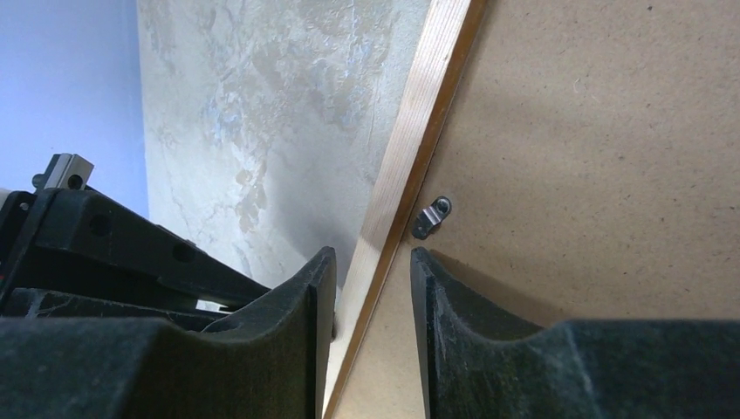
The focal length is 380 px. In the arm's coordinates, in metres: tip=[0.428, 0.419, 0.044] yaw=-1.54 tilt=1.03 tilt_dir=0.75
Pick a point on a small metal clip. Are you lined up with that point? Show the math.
Small metal clip: at (433, 214)
Where the gripper would land if it went straight down: (391, 249)
Gap right in the picture ≈ 0.016 m
Gap up in the picture ≈ 0.017 m
Picture right, in the arm's axes = (cos(yaw), sin(yaw)) = (cos(-1.54), sin(-1.54)) = (0.031, -1.000)
Picture up, in the arm's axes = (-sin(yaw), cos(yaw)) = (1.000, 0.031)
Move = gap right × picture right + gap up × picture up = 0.016 × (0.031, -1.000) + 0.017 × (1.000, 0.031) = (0.017, -0.015) m
Goal = tip + move = (0.428, 0.419) + (0.017, -0.015) = (0.445, 0.404) m
Length of the move = √(0.017² + (-0.015)²) = 0.023 m
Lined up (within 0.02 m)? 0.023 ≥ 0.02, so no
